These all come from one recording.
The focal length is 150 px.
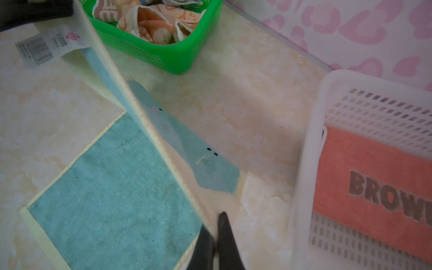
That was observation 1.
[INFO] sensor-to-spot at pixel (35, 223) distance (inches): 9.5
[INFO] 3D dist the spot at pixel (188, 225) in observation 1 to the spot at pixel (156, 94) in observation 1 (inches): 9.3
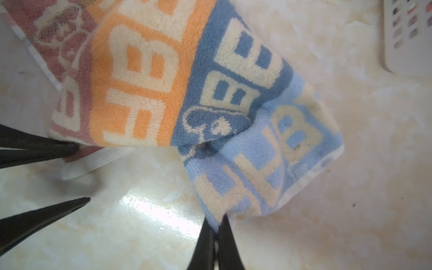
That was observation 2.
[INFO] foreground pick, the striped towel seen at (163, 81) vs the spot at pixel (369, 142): striped towel seen at (163, 81)
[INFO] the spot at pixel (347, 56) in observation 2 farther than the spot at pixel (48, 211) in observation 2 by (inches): 2.2
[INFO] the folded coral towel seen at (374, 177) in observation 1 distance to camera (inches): 9.6
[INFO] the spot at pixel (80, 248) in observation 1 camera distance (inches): 9.2
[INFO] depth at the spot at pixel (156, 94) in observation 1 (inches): 12.3
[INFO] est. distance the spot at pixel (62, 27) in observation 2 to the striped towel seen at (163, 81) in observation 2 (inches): 6.0
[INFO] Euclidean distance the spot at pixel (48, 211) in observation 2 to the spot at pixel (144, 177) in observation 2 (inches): 2.6
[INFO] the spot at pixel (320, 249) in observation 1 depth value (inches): 9.1
